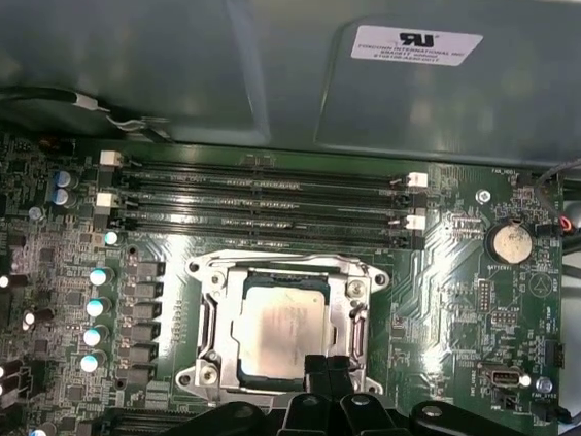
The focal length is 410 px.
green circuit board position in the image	[457, 306]
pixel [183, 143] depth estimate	213 mm
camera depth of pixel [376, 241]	206 mm
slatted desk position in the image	Not found
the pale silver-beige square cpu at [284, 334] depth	197 mm
